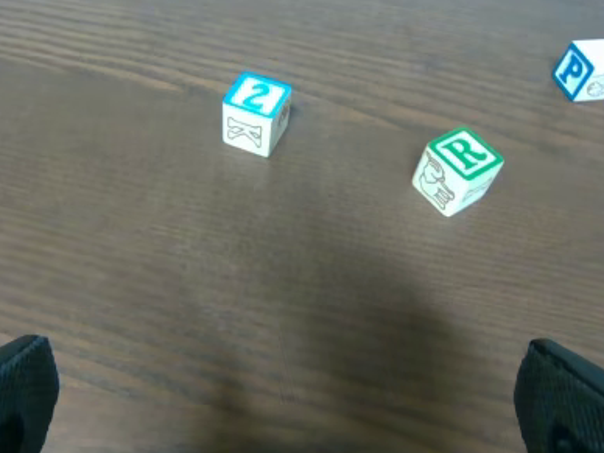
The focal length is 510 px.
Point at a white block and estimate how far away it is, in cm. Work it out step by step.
Position in the image: (256, 100)
Edge pixels: (242, 149), (267, 78)
Apparent size = sqrt((267 - 242)^2 + (149 - 78)^2) = 75 px
Actual size ≈ 4.1 cm
Distance from the camera = focal length * actual size / apparent size = 510 * 4.1 / 75 = 27.9 cm
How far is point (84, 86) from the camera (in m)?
0.309
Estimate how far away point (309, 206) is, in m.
0.264
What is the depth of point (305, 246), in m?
0.249
